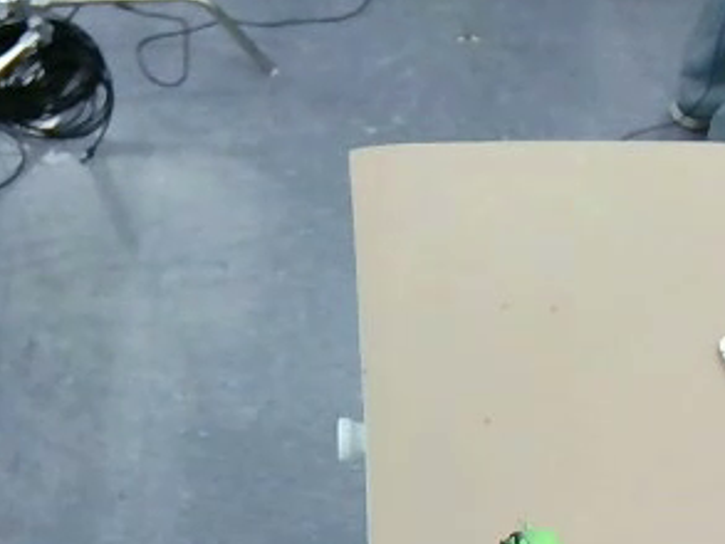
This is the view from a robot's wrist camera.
point (629, 414) range from camera (m): 0.55
point (278, 60) camera distance (m): 1.93
point (681, 530) camera range (m): 0.51
point (11, 139) depth beyond point (43, 389) (m): 0.31
which nearer point (3, 127) or point (337, 342): point (337, 342)
distance between point (629, 414) and point (681, 530) (m): 0.08
point (337, 342) to point (43, 389) straight line (m): 0.53
